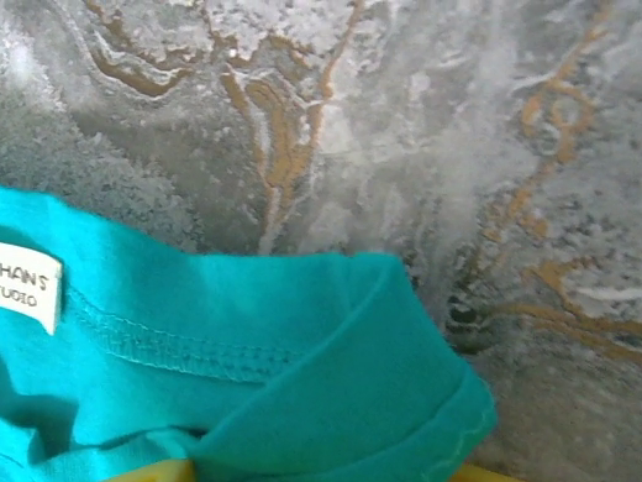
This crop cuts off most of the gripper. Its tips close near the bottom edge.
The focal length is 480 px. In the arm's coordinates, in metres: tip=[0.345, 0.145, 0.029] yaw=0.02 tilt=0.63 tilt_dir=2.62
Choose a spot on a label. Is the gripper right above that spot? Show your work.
Label: at (10, 277)
Going straight down, the gripper lands at: (300, 479)
Offset right in the picture ≈ -0.066 m
Offset up in the picture ≈ 0.039 m
Picture right, in the arm's axes = (cos(yaw), sin(yaw)) = (cos(0.02), sin(0.02)) = (1.000, 0.020)
Picture up, in the arm's axes = (-sin(yaw), cos(yaw)) = (-0.020, 1.000)
Move = offset right × picture right + offset up × picture up = -0.066 × (1.000, 0.020) + 0.039 × (-0.020, 1.000) = (-0.067, 0.038) m
Goal = tip + move = (0.345, 0.145) + (-0.067, 0.038) = (0.278, 0.183) m
Distance to move = √((-0.067)² + 0.038²) = 0.077 m
Lined up (within 0.02 m)? 0.077 ≥ 0.02, so no
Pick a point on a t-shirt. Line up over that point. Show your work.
T-shirt: at (300, 376)
Going straight down, the gripper lands at: (300, 479)
Offset right in the picture ≈ 0.011 m
Offset up in the picture ≈ 0.027 m
Picture right, in the arm's axes = (cos(yaw), sin(yaw)) = (cos(0.02), sin(0.02)) = (1.000, 0.020)
Picture up, in the arm's axes = (-sin(yaw), cos(yaw)) = (-0.020, 1.000)
Move = offset right × picture right + offset up × picture up = 0.011 × (1.000, 0.020) + 0.027 × (-0.020, 1.000) = (0.010, 0.027) m
Goal = tip + move = (0.345, 0.145) + (0.010, 0.027) = (0.355, 0.172) m
Distance to move = √(0.010² + 0.027²) = 0.029 m
Lined up already (within 0.02 m)? 0.029 ≥ 0.02, so no
